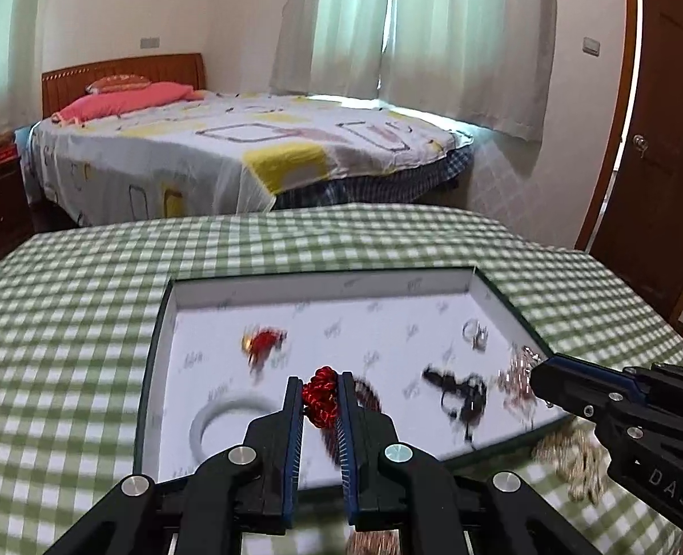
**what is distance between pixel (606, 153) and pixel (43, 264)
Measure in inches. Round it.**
approximately 80 inches

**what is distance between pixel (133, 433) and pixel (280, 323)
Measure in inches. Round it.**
approximately 6 inches

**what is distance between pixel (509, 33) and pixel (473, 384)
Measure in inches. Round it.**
approximately 68 inches

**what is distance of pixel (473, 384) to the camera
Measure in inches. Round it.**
approximately 10 inches

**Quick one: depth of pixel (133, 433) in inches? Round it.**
approximately 8 inches

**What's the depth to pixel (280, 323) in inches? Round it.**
approximately 12 inches

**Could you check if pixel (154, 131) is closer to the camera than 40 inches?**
yes

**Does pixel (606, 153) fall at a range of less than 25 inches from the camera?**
no

